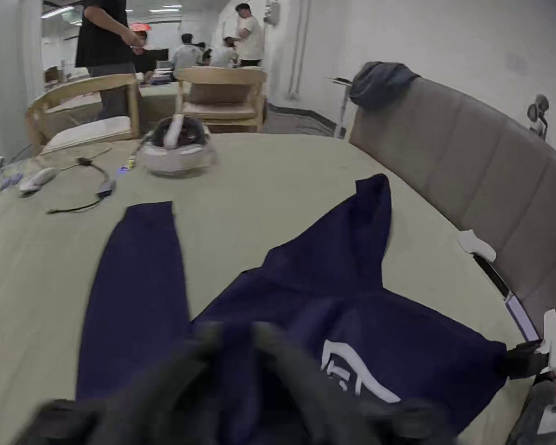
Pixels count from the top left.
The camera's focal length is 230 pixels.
Prompt: The spot at pixel (x=229, y=100) — depth? Reply in plain English.
Response: From the viewpoint of this photo, the spot at pixel (x=229, y=100) is 144.9cm away.

Prompt: Please give distance of the spot at pixel (x=122, y=121) from the spot at pixel (x=195, y=244). Reply in plain English.
Response: A string stretched from the spot at pixel (x=122, y=121) to the spot at pixel (x=195, y=244) would measure 107.6cm.

Prompt: What's the depth to the spot at pixel (x=311, y=91)? Reply in plain English.
Response: From the lens, the spot at pixel (x=311, y=91) is about 338.3cm away.

Prompt: The spot at pixel (x=229, y=100) and the spot at pixel (x=107, y=228): distance? Reply in plain English.
Response: Taking depth into account, the spot at pixel (x=229, y=100) and the spot at pixel (x=107, y=228) are 140.2cm apart.

Prompt: Please tell me the depth of the spot at pixel (x=122, y=121) as seen from the camera. Reply in plain English.
Response: The distance between the camera and the spot at pixel (x=122, y=121) comes out to 96.1cm.

Prompt: Please tell me the depth of the spot at pixel (x=107, y=228) as seen from the camera. Reply in plain English.
Response: The scene depth at the spot at pixel (x=107, y=228) is 34.2cm.

Prompt: Between the spot at pixel (x=260, y=26) and the spot at pixel (x=311, y=91), what's the distance? Reply in plain English.
Response: Taking depth into account, the spot at pixel (x=260, y=26) and the spot at pixel (x=311, y=91) are 164.5cm apart.

